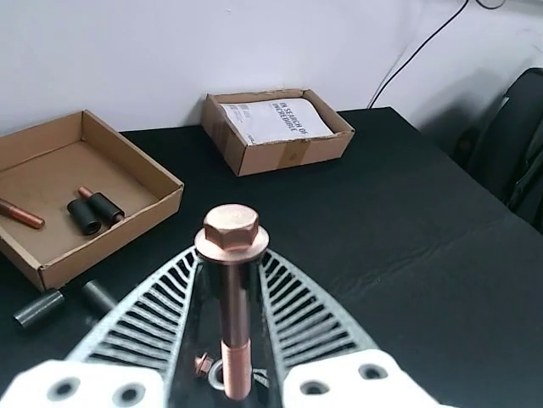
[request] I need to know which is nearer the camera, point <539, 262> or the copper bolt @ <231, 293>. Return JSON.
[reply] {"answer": "copper bolt @ <231, 293>"}
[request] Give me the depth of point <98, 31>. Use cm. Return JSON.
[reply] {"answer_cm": 39.3}
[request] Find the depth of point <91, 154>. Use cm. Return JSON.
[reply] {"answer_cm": 40.9}
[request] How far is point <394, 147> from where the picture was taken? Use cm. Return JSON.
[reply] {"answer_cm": 61.8}
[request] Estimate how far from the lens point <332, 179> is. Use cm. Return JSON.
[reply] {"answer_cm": 51.3}
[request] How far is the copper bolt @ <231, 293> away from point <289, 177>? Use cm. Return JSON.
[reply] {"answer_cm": 37.2}
